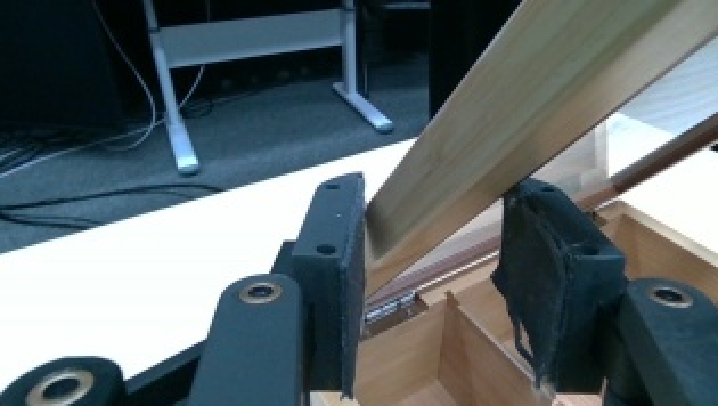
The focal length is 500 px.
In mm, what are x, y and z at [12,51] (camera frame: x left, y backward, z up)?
(1121, -1664, 493)

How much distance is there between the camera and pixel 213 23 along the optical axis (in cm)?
185.6

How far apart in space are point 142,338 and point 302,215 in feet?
0.523

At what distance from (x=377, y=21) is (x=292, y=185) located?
7.397 feet

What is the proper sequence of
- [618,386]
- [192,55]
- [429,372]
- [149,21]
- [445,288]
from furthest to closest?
1. [192,55]
2. [149,21]
3. [429,372]
4. [445,288]
5. [618,386]

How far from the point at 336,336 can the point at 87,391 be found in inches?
1.35

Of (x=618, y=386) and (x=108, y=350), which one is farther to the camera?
(x=108, y=350)

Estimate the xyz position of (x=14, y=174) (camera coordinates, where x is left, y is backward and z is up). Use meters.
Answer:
(1.150, -1.728, 0.097)

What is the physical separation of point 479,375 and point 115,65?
2.012 metres

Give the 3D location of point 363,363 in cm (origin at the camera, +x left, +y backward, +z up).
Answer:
(-0.3, -23.9, -7.7)

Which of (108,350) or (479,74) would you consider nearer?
(479,74)

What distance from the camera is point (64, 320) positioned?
0.340 meters

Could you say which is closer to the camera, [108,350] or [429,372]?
[429,372]

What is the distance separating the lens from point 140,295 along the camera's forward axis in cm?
35.9

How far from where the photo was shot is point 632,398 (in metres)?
0.070

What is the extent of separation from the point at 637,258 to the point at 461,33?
135.7 centimetres

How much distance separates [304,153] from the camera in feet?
5.942

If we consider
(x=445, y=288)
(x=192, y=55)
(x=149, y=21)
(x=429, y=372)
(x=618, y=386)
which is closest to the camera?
(x=618, y=386)

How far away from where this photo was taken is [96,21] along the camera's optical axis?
5.214 ft

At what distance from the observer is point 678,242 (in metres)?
0.268

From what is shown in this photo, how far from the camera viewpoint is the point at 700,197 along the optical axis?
0.436 metres

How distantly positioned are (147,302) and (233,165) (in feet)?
4.741

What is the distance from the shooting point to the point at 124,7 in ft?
5.906
